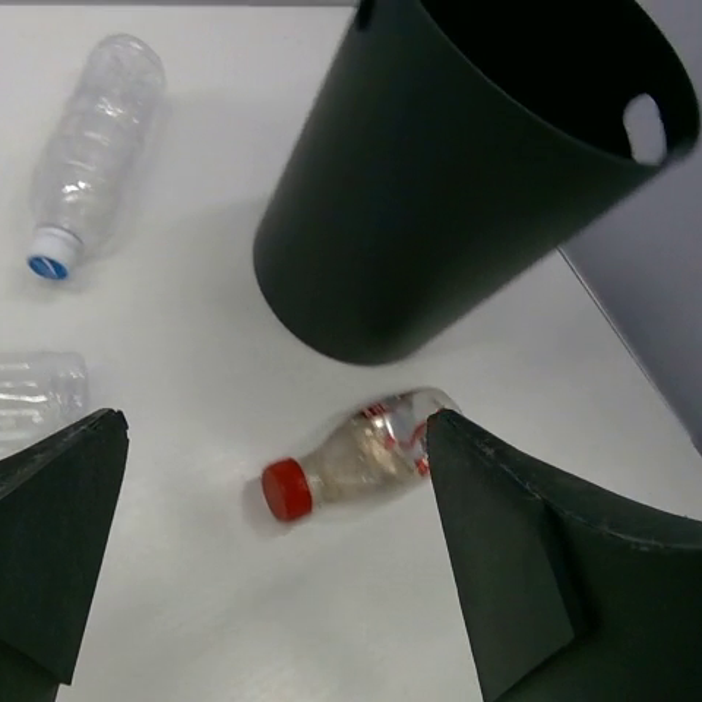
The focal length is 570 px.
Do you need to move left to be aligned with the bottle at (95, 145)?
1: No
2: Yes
2
